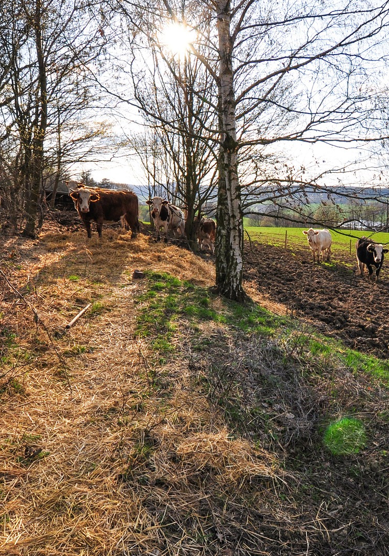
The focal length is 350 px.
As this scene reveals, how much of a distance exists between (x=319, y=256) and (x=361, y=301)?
22.9 ft

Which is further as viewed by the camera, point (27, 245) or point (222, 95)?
point (27, 245)

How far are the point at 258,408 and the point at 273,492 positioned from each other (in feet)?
2.90

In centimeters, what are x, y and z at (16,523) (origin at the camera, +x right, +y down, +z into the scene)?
(-109, 150, 222)

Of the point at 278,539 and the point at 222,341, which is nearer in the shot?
the point at 278,539

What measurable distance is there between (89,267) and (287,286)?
637 centimetres

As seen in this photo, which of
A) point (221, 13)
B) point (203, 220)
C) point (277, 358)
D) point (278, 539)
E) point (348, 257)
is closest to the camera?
point (278, 539)

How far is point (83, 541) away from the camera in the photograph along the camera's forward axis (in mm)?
2190

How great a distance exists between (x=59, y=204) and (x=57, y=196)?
2.56 ft

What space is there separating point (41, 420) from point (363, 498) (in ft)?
9.08

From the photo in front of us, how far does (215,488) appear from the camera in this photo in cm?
269

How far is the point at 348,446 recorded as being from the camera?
3.34 meters

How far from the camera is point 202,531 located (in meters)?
2.41

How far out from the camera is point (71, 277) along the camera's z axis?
6.65 m

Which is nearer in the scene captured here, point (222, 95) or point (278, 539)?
point (278, 539)

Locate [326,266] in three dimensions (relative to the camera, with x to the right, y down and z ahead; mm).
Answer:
(6056, -534, 15912)

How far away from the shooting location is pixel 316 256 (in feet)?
56.6

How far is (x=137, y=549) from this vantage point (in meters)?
2.22

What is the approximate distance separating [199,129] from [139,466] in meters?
9.99

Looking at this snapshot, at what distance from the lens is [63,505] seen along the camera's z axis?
2.37 metres

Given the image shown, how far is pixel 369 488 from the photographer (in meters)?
3.04

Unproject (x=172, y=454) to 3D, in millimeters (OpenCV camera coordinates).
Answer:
(-177, 1406, 2875)

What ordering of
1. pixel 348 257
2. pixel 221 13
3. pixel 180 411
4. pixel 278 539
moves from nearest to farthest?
pixel 278 539 < pixel 180 411 < pixel 221 13 < pixel 348 257
